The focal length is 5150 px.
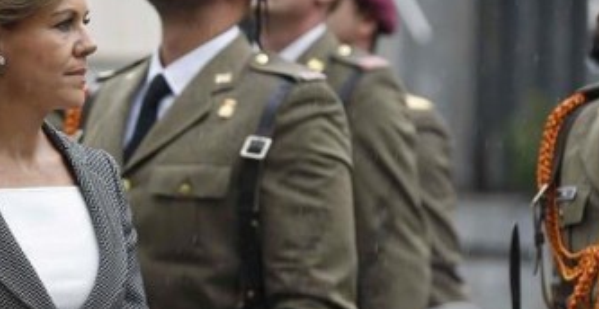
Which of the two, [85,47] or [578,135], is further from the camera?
[578,135]

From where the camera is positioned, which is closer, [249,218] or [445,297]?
[249,218]

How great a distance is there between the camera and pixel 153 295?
11.2 meters

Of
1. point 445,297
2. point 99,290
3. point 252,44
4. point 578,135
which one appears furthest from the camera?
point 445,297

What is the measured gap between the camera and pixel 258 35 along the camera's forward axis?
12734 mm

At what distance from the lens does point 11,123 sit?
310 inches

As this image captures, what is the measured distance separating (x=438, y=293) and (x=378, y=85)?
7.51 feet

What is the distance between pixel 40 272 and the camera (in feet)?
25.1

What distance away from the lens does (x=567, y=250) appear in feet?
34.8

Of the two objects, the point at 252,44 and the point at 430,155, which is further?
the point at 430,155

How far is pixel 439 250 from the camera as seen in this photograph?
1589cm

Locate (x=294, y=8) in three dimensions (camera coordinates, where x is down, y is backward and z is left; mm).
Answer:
(-414, -14538, 15)

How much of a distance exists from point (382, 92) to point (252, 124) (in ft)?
7.32

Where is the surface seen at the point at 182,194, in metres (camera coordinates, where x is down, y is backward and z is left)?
(0.09, -11.26, 0.26)

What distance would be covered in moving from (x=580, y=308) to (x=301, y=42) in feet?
13.2

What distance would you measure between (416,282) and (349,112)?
485mm

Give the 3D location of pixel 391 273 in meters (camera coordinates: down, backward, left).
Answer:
(0.31, -13.38, -0.24)

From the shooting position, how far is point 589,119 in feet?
35.8

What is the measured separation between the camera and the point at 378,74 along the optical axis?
13.8 metres

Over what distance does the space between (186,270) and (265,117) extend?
45 centimetres

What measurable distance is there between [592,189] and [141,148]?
1.36 meters

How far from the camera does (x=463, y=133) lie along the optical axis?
28.7 m

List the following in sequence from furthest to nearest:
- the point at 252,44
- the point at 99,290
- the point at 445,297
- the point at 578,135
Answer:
the point at 445,297 → the point at 252,44 → the point at 578,135 → the point at 99,290
